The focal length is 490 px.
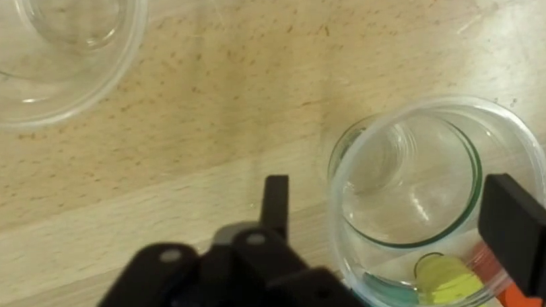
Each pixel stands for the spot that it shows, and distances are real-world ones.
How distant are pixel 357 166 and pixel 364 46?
0.249 feet

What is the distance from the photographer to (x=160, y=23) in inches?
11.82

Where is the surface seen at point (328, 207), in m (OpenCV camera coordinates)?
(0.035, 0.034, 0.307)

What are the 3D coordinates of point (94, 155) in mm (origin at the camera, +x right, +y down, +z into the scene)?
(-108, 1, 312)

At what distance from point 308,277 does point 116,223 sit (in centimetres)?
25.0

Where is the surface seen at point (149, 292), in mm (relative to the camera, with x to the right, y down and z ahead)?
(-25, 28, 100)

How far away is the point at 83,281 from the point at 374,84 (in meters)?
0.23

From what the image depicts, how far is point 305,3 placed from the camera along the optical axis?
0.30 m

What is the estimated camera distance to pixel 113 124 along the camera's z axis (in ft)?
1.01

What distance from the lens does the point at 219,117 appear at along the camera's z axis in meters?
0.31

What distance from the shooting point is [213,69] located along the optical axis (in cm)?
30.7

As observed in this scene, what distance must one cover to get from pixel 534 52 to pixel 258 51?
0.18 meters

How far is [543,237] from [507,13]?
23.5 centimetres

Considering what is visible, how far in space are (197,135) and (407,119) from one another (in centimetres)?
13.4

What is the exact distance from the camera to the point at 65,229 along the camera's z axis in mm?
319

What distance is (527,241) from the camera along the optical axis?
12.9 cm

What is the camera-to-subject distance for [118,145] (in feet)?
1.02

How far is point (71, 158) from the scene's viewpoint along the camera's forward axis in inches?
12.25
